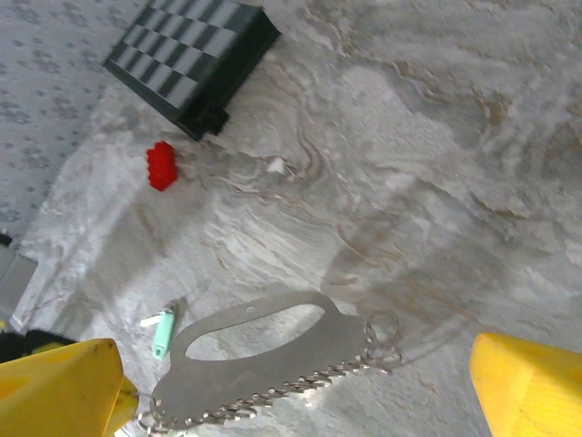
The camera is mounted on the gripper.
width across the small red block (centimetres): 3.5
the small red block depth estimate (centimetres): 44.6
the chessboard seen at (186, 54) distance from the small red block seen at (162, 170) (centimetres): 17.3
